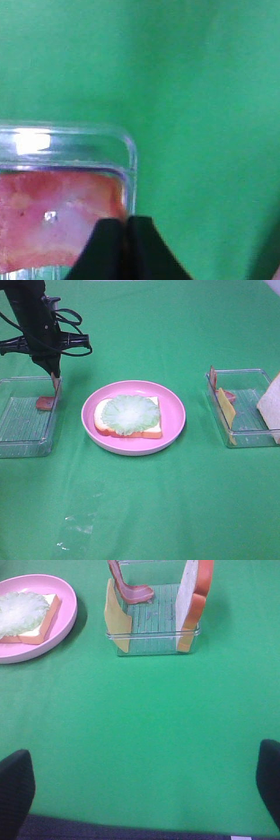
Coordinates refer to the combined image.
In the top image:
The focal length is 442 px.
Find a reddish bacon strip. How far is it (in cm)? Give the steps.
Position in the image: (38, 220)
Opposite edges: (52, 171), (58, 266)
Size in pixels = sqrt((58 - 52)^2 + (266 - 171)^2) = 95 px
Real size ≈ 4.3 cm
Distance from the camera = focal length * real size / size in pixels = 442 * 4.3 / 95 = 20.0 cm
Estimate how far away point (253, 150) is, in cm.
19.6
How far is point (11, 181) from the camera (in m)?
0.184
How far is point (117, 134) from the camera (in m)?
0.191
